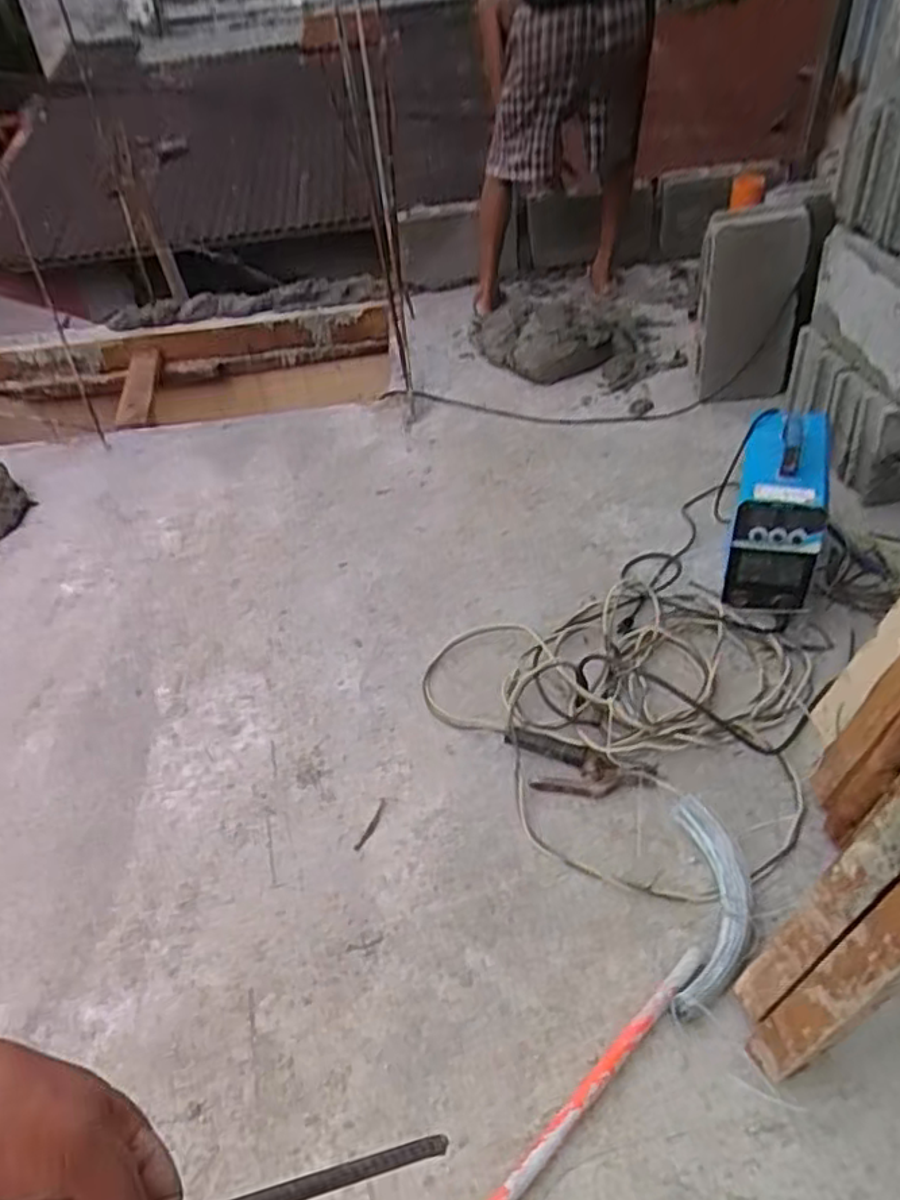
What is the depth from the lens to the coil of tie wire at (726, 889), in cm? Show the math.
Edges: (694, 797), (691, 1018)
Actual span parallel to the image plane ≈ 29.1 cm
Span in pixels = √((694 - 691)² + (1018 - 797)²) = 221 px
Focal length ≈ 790 px
Distance from the camera = focal length × actual span / span in pixels = 790 × 29.1 / 221 = 104.0 cm
